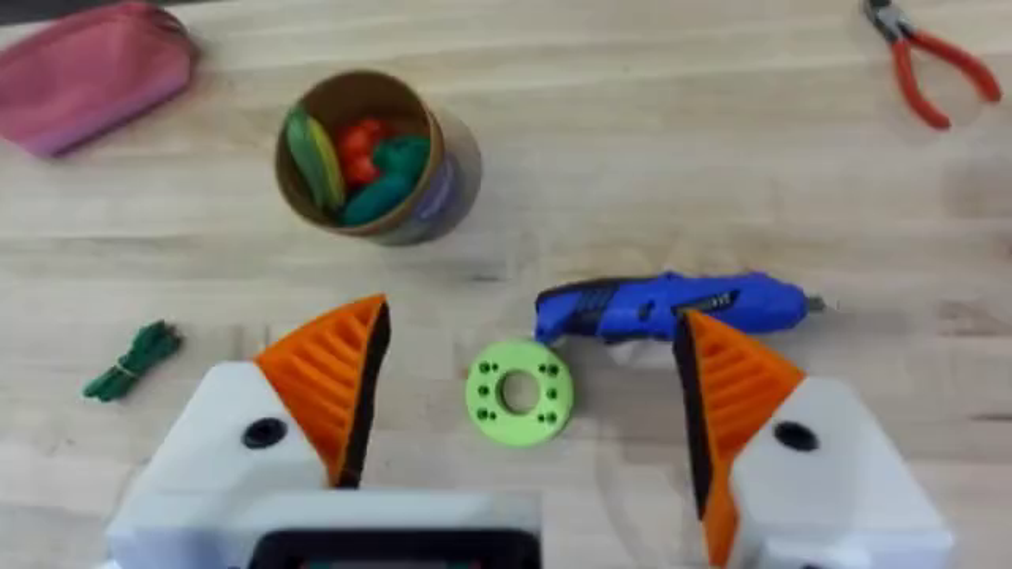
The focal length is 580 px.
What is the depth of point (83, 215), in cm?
62.9
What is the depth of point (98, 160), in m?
0.638
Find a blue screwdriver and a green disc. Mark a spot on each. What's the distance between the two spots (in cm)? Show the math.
Blue screwdriver: at (617, 310), depth ~ 44.7 cm
Green disc: at (514, 356), depth ~ 47.6 cm
Offset across the image ~ 8.9 cm
Depth offset = 47.6 - 44.7 = 2.9 cm
Distance = sqrt(offset across the image**2 + depth offset**2) = sqrt(8.9**2 + 2.9**2) = 9.4 cm
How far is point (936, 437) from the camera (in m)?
0.419
